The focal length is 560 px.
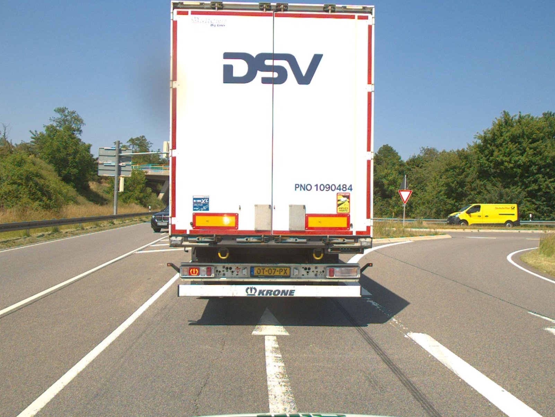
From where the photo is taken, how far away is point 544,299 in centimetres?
1006

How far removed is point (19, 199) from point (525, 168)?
42916 mm

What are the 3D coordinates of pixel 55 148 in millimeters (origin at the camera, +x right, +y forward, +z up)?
(-27233, 68458, 6945)

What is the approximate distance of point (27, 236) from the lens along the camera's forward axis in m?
22.9

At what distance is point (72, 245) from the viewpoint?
2080 cm

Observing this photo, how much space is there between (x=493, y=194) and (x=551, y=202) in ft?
16.4

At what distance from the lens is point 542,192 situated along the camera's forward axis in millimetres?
51289

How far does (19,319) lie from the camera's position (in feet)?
24.6

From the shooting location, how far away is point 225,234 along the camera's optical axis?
701 cm

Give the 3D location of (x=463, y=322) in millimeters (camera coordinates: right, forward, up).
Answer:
(2553, 7733, -1492)

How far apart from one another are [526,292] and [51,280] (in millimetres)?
9367

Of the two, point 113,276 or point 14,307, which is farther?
point 113,276

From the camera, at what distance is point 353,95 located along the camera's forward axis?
743 centimetres

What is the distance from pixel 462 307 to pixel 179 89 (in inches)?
214

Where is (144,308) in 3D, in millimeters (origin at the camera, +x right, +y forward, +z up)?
(-2002, 8408, -1433)

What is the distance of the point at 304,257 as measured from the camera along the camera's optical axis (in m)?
9.22

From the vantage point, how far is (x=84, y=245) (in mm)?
21116

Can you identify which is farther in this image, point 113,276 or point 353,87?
point 113,276

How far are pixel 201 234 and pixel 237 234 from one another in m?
0.45

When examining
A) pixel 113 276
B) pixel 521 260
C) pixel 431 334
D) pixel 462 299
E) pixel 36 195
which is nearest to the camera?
pixel 431 334

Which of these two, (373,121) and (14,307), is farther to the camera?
(14,307)

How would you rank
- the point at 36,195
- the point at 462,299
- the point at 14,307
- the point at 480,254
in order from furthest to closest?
the point at 36,195 → the point at 480,254 → the point at 462,299 → the point at 14,307

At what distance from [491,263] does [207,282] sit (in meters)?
11.0
